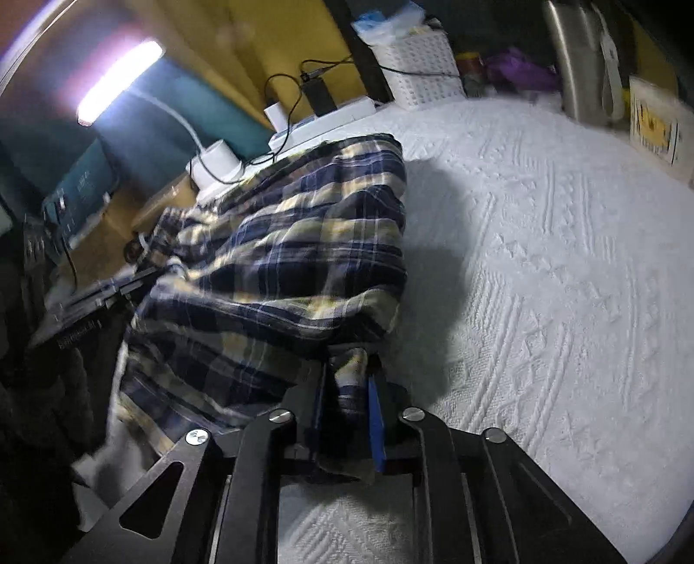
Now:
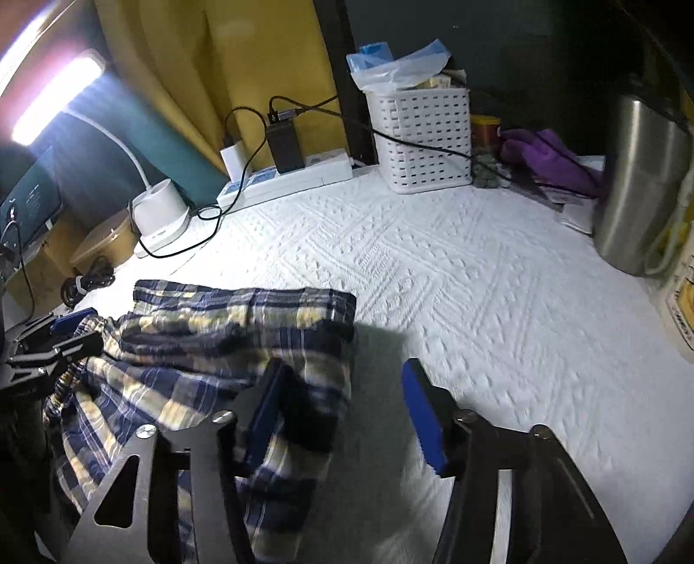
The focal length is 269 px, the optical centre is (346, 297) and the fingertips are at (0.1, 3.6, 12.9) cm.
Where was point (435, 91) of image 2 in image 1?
[422, 36]
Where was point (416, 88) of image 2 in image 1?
[408, 36]
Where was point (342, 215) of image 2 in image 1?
[374, 129]
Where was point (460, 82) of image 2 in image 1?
[437, 27]
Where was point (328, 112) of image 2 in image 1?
[350, 63]
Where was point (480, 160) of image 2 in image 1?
[468, 78]
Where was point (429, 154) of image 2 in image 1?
[429, 80]
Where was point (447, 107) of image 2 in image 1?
[433, 46]
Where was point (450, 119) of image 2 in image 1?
[438, 53]
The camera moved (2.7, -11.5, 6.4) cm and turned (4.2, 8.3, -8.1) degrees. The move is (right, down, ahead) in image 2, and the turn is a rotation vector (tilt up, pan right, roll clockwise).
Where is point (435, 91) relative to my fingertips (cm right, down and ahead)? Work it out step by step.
In image 1: (422, 36)
Lens distortion: too large to triangulate
Depth ~ 18.4 cm
Right of the camera ~ 8.3 cm
Down from the camera ~ -19.2 cm
From the fingertips = (right, down, depth) - fingertips = (8.3, -19.2, 18.4) - (0.1, 3.6, 12.9) = (8.2, -22.8, 5.5) cm
Between the fingers? no
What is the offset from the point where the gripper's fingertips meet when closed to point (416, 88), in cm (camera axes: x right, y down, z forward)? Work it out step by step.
In image 1: (408, 36)
Lens distortion: too large to triangulate
Depth ~ 18.5 cm
Right of the camera ~ 6.5 cm
Down from the camera ~ -19.3 cm
From the fingertips = (right, down, depth) - fingertips = (6.5, -19.3, 18.5) - (0.1, 3.6, 12.9) = (6.4, -22.9, 5.6) cm
Between the fingers? no
